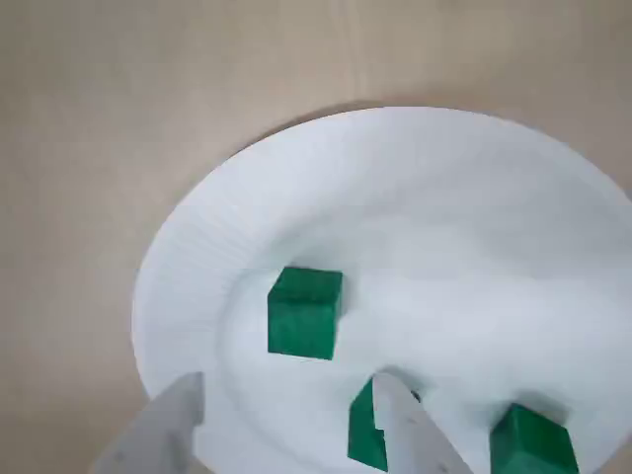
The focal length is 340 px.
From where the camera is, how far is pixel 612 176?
110 millimetres

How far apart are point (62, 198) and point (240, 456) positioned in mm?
141

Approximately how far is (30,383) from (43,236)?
0.321ft

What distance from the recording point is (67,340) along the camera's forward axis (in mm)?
179

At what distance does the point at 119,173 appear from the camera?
0.456 ft

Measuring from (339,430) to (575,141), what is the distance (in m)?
0.142

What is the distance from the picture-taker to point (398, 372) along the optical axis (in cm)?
14.1

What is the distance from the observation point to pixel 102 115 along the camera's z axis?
131mm

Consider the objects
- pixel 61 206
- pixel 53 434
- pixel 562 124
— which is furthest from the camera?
pixel 53 434

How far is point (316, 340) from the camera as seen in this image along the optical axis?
115 mm

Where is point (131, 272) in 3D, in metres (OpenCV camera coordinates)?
(-0.072, 0.006, 0.158)

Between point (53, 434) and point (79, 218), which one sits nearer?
point (79, 218)

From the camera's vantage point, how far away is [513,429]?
0.128 m

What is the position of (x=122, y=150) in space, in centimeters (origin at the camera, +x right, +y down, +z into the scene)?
(-6.5, -4.3, 13.5)

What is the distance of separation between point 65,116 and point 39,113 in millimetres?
11

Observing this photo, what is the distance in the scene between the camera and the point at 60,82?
12.9 cm

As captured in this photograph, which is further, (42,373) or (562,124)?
(42,373)

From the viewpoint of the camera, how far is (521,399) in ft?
0.438

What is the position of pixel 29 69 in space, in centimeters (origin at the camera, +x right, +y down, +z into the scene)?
(-9.8, -7.2, 12.8)

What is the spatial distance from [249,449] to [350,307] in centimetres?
8.8

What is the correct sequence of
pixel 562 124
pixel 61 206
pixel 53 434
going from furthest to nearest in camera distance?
pixel 53 434, pixel 61 206, pixel 562 124

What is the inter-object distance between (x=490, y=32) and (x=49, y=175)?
168 mm

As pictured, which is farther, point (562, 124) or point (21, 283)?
point (21, 283)
